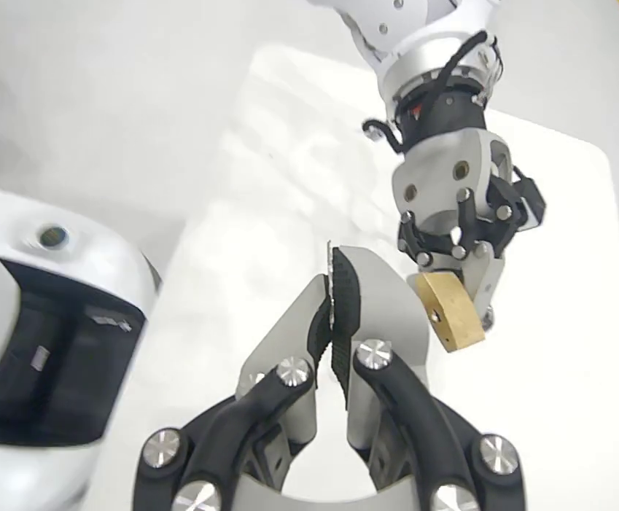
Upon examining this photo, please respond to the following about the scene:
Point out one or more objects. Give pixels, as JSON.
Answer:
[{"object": "key", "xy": [330, 258]}, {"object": "keyhole", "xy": [436, 316]}]

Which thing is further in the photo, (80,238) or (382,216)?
(80,238)

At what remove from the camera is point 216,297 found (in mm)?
378

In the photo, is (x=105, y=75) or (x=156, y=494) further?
(x=105, y=75)

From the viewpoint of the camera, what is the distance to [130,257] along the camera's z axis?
762mm

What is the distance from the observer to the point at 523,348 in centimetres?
39.8

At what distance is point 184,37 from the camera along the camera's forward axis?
1.640m

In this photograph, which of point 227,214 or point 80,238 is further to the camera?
point 80,238

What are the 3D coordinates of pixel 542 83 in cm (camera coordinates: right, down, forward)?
(130.7, -96.1, 189.7)

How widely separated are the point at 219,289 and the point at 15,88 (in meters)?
1.650

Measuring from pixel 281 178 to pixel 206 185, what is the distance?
0.095 metres

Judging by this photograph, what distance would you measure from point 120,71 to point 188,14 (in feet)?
1.627

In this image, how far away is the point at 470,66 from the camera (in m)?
0.230

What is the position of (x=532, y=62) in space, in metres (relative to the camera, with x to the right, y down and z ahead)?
(1.301, -1.120, 1.971)

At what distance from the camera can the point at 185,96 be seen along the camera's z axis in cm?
150.4

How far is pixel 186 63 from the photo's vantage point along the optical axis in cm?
157.6

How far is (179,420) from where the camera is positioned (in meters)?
0.324

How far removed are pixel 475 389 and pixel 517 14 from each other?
272.9cm
